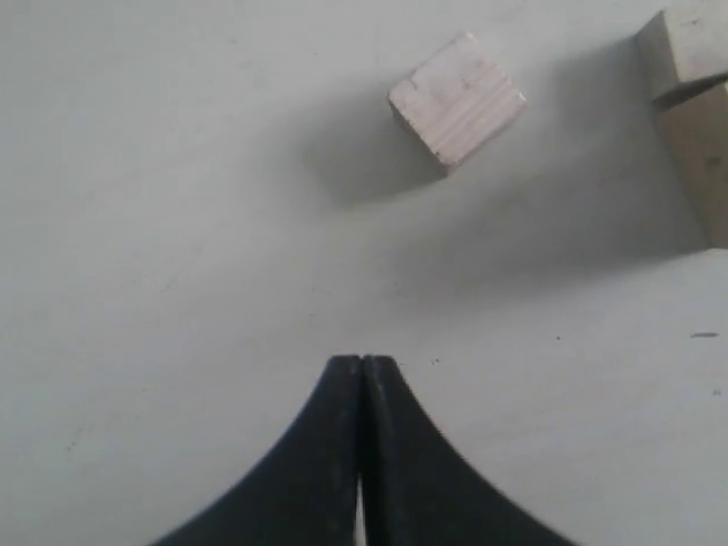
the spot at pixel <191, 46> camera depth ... 34 cm
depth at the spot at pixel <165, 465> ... 36 cm
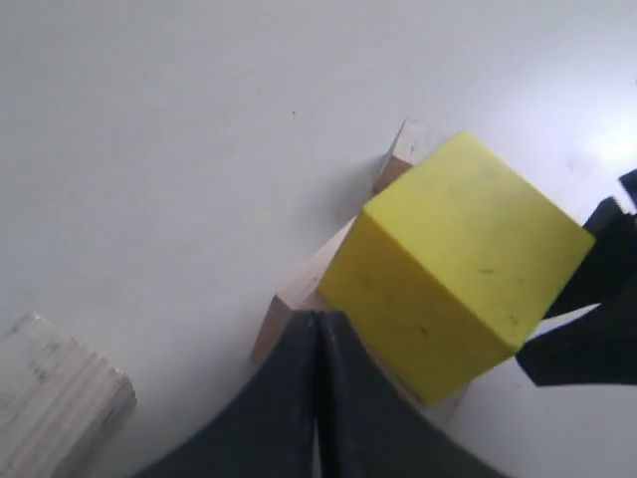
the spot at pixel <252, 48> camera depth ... 39 cm
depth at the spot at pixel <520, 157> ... 39 cm
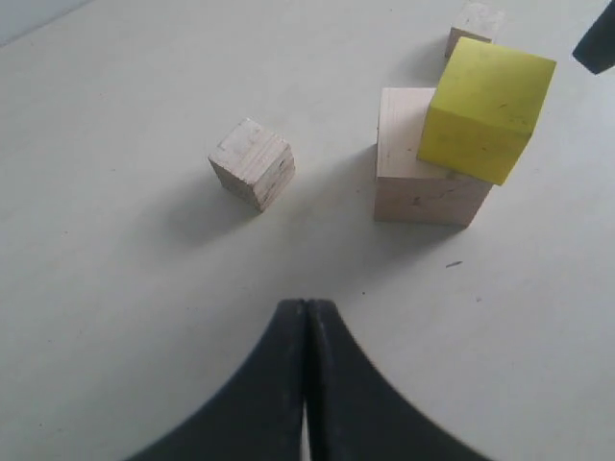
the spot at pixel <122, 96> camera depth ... 49 cm
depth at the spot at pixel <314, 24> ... 51 cm
